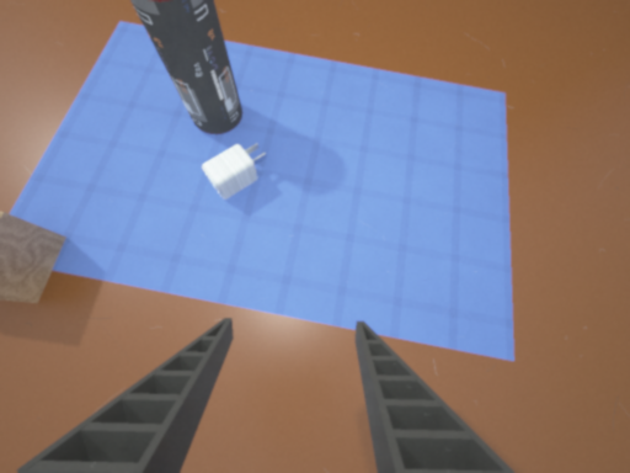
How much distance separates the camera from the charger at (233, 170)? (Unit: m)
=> About 0.249 m
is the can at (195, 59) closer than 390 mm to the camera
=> Yes
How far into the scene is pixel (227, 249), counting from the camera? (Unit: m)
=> About 0.260 m
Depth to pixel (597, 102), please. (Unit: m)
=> About 0.338 m
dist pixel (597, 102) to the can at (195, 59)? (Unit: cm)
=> About 44.4 cm
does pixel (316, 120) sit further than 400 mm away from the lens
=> No
